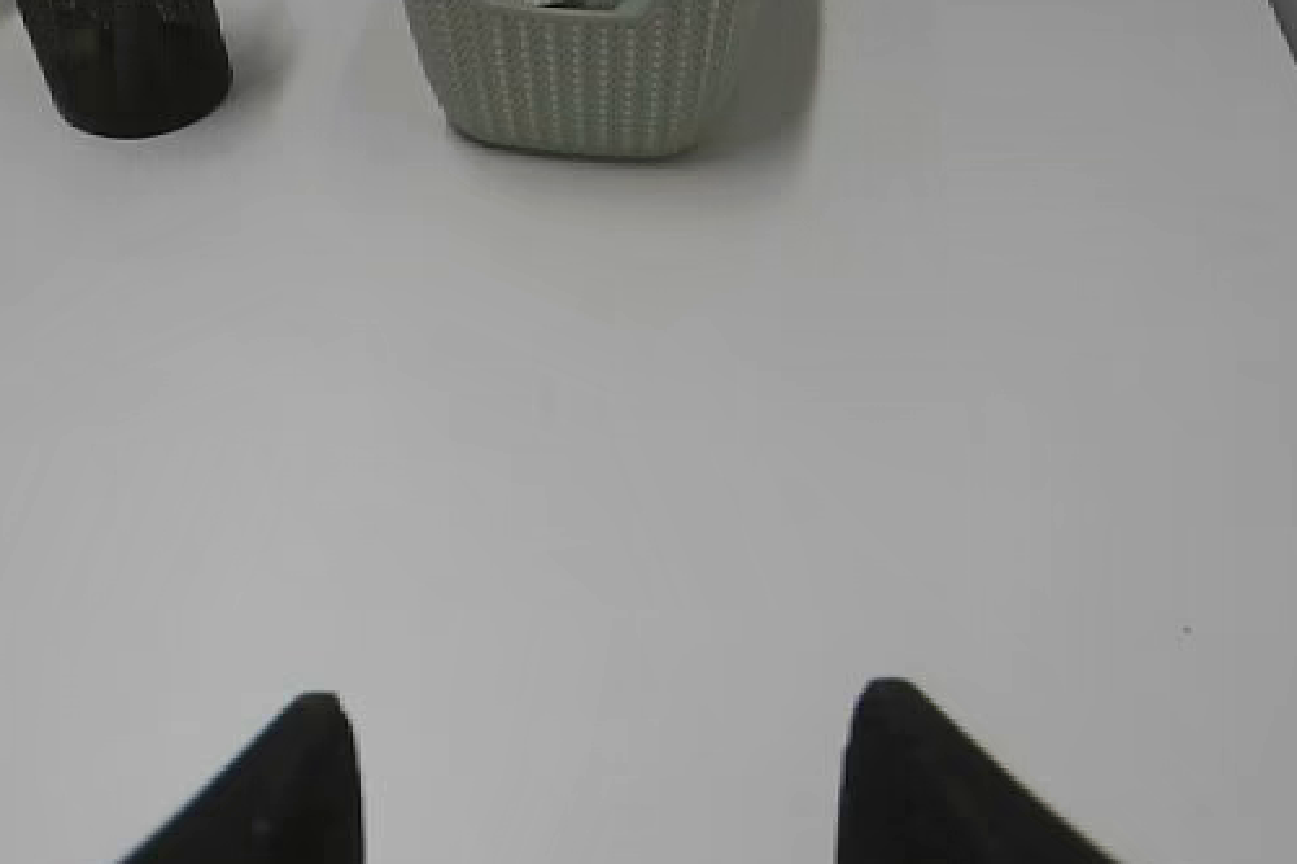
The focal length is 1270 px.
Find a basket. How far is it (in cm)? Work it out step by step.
Location: (629, 81)
Endpoints: (418, 51), (743, 51)
Size in pixels = 743 − 418 = 325 px
Real size ≈ 12.9 cm
Distance from the camera = focal length × real size ÷ size in pixels = 1270 × 12.9 ÷ 325 = 50.4 cm
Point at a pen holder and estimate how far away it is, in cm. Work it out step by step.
Location: (123, 16)
Endpoints: (34, 51), (215, 5)
Size in pixels = √((215 − 34)² + (51 − 5)²) = 187 px
Real size ≈ 7.5 cm
Distance from the camera = focal length × real size ÷ size in pixels = 1270 × 7.5 ÷ 187 = 50.9 cm
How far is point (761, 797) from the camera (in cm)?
35.2
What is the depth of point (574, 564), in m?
0.402
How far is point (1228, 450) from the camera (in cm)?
43.2
